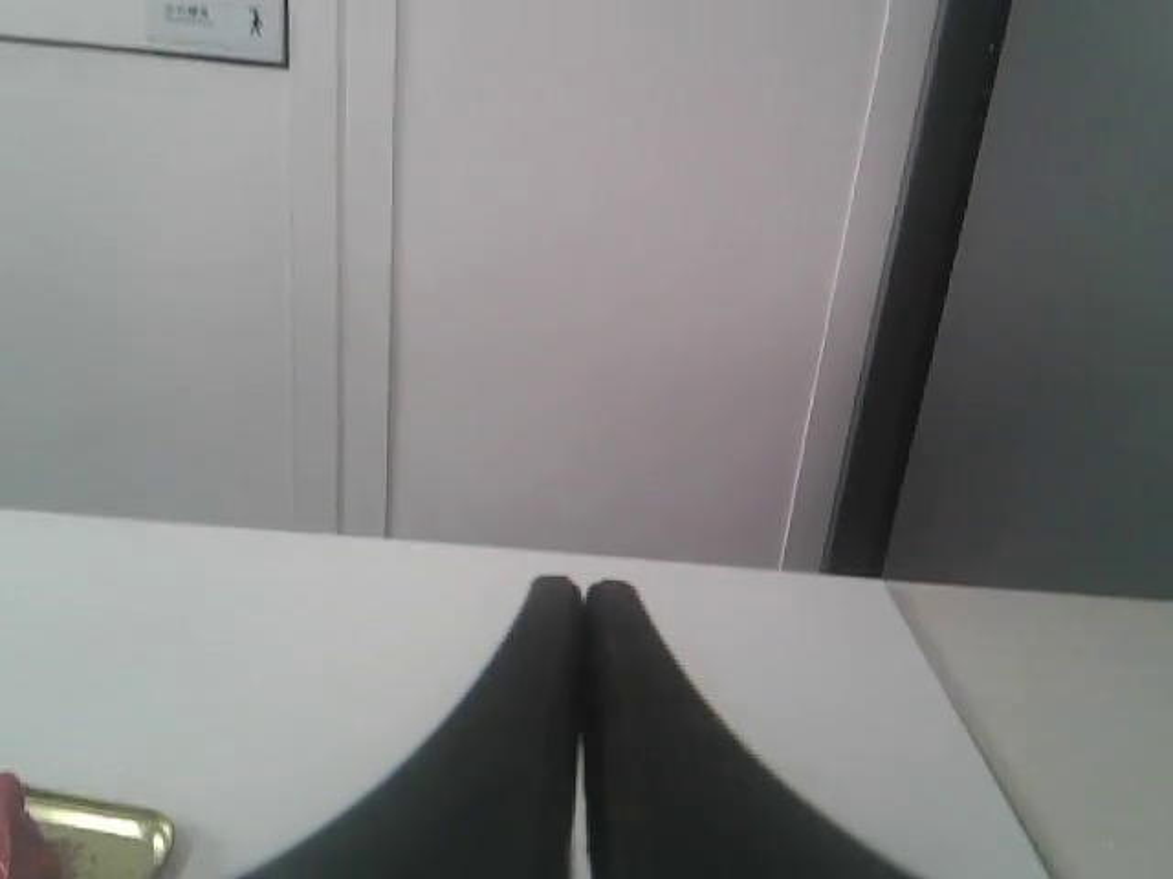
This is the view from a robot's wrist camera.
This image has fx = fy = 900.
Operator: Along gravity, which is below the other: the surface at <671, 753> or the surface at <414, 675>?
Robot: surface at <414, 675>
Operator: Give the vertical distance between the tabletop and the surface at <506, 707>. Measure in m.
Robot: 0.331
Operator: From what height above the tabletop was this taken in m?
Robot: 0.386
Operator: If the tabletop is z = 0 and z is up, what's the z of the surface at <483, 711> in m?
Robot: 0.331
